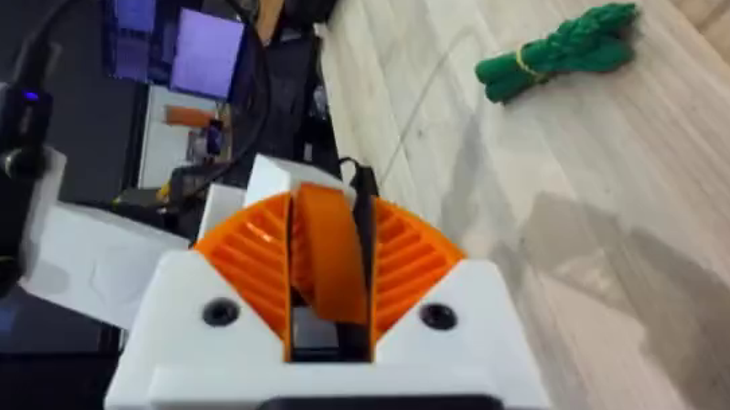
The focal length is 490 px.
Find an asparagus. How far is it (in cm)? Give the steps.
Pixel: (554, 47)
Endpoints: (485, 95), (634, 23)
Size in the image = √((634 - 485)² + (95 - 23)²) = 165 px
Real size ≈ 9.0 cm
Depth = focal length · real size / size in the image = 490 · 9.0 / 165 = 26.7 cm
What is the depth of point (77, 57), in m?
2.382
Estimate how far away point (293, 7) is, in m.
0.675
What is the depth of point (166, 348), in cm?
10.2
